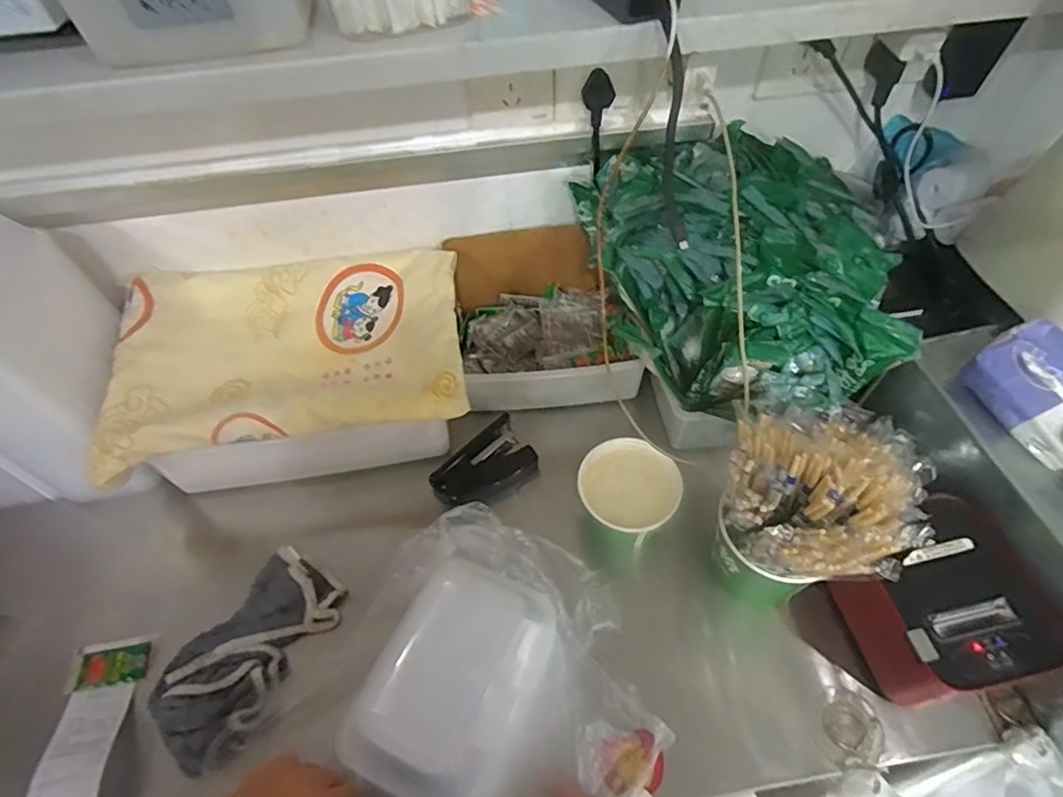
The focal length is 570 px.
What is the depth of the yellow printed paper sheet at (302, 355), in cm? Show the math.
Edge pixels: (91, 443), (470, 407)
Physical size ~ 43.0 cm
Size in pixels = sqrt((470 - 91)**2 + (443 - 407)**2) = 381 px
Distance = focal length * physical size / size in pixels = 570 * 43.0 / 381 = 64.3 cm
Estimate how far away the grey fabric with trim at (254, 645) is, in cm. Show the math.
Edge pixels: (317, 567), (170, 755)
Physical size ~ 23.7 cm
Size in pixels = sqrt((317 - 170)**2 + (755 - 567)**2) = 239 px
Distance = focal length * physical size / size in pixels = 570 * 23.7 / 239 = 56.5 cm
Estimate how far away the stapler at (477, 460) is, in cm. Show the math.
Edge pixels: (445, 504), (529, 444)
Physical size ~ 12.4 cm
Size in pixels = sqrt((529 - 445)**2 + (504 - 444)**2) = 103 px
Distance = focal length * physical size / size in pixels = 570 * 12.4 / 103 = 68.6 cm
